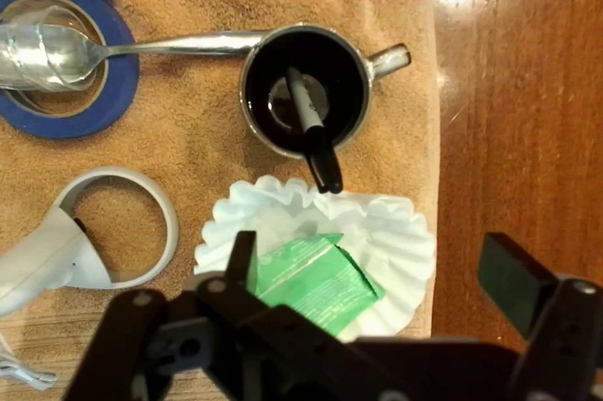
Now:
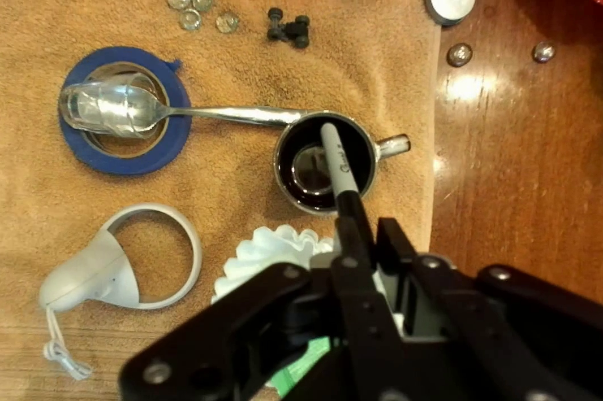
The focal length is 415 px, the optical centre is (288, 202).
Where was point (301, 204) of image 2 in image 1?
[281, 148]
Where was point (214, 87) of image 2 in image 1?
[158, 14]
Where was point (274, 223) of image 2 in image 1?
[255, 173]
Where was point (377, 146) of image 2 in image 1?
[369, 63]
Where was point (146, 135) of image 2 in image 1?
[82, 86]
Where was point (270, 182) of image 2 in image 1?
[244, 124]
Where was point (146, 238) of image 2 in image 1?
[111, 207]
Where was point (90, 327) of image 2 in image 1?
[68, 312]
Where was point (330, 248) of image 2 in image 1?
[322, 197]
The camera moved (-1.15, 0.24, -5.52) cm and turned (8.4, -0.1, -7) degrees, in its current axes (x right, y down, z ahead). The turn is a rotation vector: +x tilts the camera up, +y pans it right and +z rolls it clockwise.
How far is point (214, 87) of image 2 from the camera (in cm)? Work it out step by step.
Same point in image 1: (158, 14)
Lens distortion: small
Without the rotation = (158, 14) rotated by (-8.4, 0.1, 7) degrees = (185, 70)
Disparity in x = 185 - 214 = -29 px
Pixels from centre = 185 - 288 = -103 px
Depth = (focal length · move right - pixels from centre · move ahead) / disparity = (415 · (-1.15) - (-103) · (-5.52)) / (-29) = (-477.25 - 568.56) / (-29) = -1045.81 / (-29) = 36.1 cm
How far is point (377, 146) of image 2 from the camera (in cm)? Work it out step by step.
Same point in image 1: (369, 63)
Lens distortion: small
Without the rotation = (369, 63) rotated by (-8.4, 0.1, 7) degrees = (379, 138)
Disparity in y = 138 - 146 = -8 px, too small to triangulate
Depth by eye ≈ 29.1 cm
